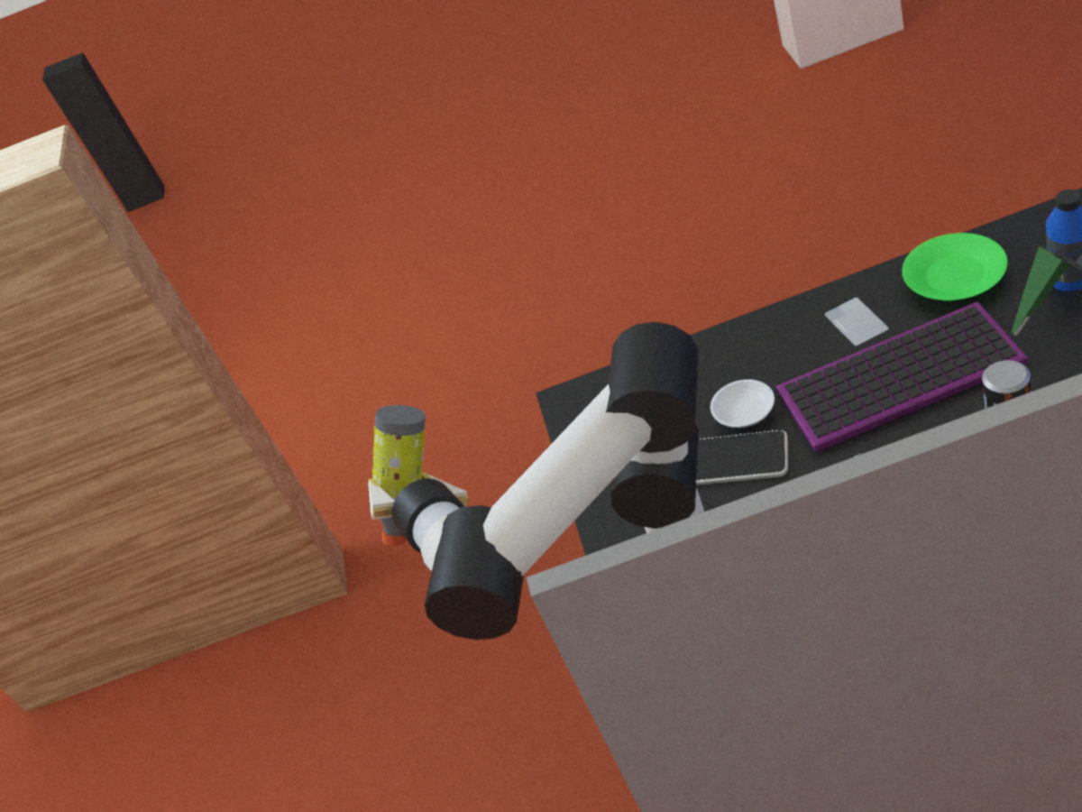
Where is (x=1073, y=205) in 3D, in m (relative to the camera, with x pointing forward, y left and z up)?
(1.687, -0.690, 0.260)

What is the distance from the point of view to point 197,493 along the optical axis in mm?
2410

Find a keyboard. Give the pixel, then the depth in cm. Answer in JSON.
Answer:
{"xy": [897, 375], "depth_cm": 173.5}

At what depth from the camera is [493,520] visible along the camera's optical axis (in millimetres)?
1389

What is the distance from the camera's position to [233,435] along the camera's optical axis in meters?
2.337

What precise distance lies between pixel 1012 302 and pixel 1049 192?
1.232m

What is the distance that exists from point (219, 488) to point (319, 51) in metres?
2.467

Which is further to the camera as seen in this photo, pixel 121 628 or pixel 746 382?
pixel 121 628

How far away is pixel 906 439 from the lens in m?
1.032

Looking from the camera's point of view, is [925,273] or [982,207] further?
[982,207]

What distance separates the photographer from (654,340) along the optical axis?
4.659 ft

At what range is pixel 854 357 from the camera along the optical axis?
5.845 feet

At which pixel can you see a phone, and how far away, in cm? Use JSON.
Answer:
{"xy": [742, 457], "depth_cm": 172.8}

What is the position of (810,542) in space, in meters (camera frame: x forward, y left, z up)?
(1.062, -0.220, -0.111)

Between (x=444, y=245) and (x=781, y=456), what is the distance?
6.158 ft

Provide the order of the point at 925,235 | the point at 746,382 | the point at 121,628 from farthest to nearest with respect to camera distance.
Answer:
the point at 925,235, the point at 121,628, the point at 746,382

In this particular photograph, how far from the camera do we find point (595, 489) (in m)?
1.402

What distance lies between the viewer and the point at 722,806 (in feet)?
4.268

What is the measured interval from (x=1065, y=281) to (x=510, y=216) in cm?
187.9
